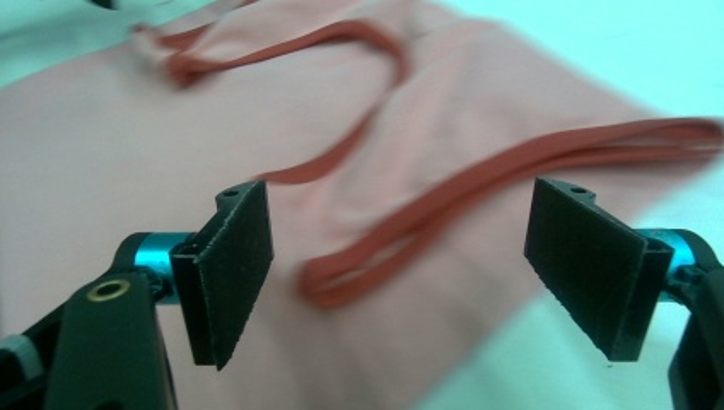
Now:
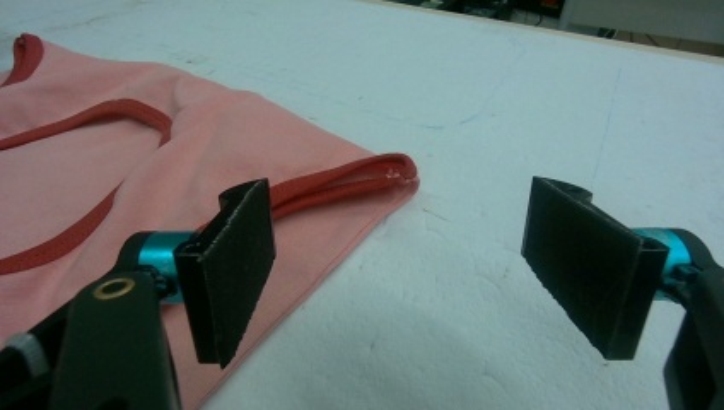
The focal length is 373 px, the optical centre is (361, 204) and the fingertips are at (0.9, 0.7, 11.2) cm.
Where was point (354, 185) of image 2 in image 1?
[639, 150]
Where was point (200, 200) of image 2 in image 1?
[460, 141]
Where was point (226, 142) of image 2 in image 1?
[479, 78]
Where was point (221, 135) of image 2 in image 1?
[475, 68]
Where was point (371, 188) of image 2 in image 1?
[659, 158]
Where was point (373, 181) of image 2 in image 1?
[664, 149]
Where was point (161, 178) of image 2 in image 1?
[415, 109]
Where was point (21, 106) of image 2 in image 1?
[268, 21]
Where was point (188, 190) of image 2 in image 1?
[441, 128]
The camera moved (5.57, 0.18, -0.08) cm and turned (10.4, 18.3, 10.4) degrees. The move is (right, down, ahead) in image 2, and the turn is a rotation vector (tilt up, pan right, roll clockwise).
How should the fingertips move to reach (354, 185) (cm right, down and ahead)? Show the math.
Same point in image 1: (639, 150)
Lens distortion: small
With the camera's turn undone = (639, 150) rotated by (-10.4, -18.3, -10.4) degrees = (477, 190)
Disparity in x = 477 - 354 = 123 px
Pixels from centre = 477 - 361 = 116 px
Depth = (focal length * move right - pixels from centre * move ahead) / disparity = (373 * 5.57 - 116 * (-0.08)) / 123 = (2077.61 - (-9.28)) / 123 = 2086.89 / 123 = 17.0 cm
Right of the camera = (x - centre x) * depth / focal length = (354 - 361) * 17.0 / 373 = -0.3 cm
Down from the camera = (y - centre y) * depth / focal length = (185 - 204) * 17.0 / 373 = -0.9 cm
From the fingertips = (right, down, depth) - fingertips = (-0.3, -0.9, 17.0) - (0.9, 0.7, 11.2) = (-1.2, -1.6, 5.8) cm
Would closing now pinch that exact spot? no
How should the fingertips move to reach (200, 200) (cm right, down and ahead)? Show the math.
Same point in image 1: (460, 141)
Lens distortion: small
With the camera's turn undone = (460, 141) rotated by (-10.4, -18.3, -10.4) degrees = (332, 205)
Disparity in x = 332 - 200 = 132 px
Pixels from centre = 332 - 361 = -29 px
Depth = (focal length * move right - pixels from centre * move ahead) / disparity = (373 * 5.57 - (-29) * (-0.08)) / 132 = (2077.61 - 2.32) / 132 = 2075.29 / 132 = 15.7 cm
Right of the camera = (x - centre x) * depth / focal length = (200 - 361) * 15.7 / 373 = -6.8 cm
Down from the camera = (y - centre y) * depth / focal length = (200 - 204) * 15.7 / 373 = -0.2 cm
From the fingertips = (right, down, depth) - fingertips = (-6.8, -0.2, 15.7) - (0.9, 0.7, 11.2) = (-7.7, -0.9, 4.5) cm
Would closing now pinch that exact spot? no
